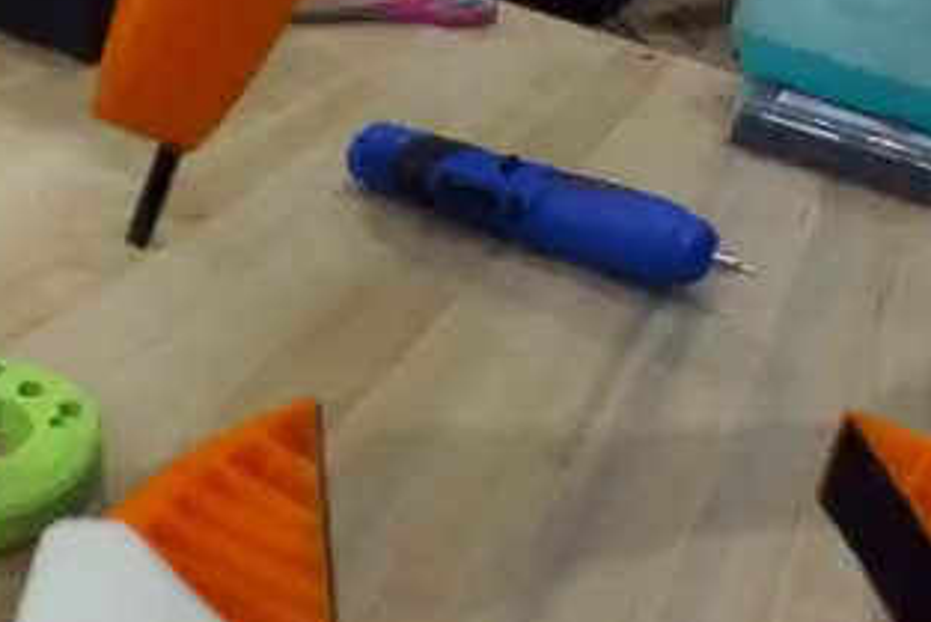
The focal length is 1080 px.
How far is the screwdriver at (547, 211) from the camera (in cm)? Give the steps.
Actual size ≈ 23.4 cm
Opposite edges: (350, 155), (753, 270)
Size in pixels = √((753 - 350)² + (270 - 155)²) = 419 px
Depth = focal length × actual size / size in pixels = 1080 × 23.4 / 419 = 60.3 cm
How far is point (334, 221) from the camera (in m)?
0.591
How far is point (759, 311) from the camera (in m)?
0.583
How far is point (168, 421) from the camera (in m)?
0.436
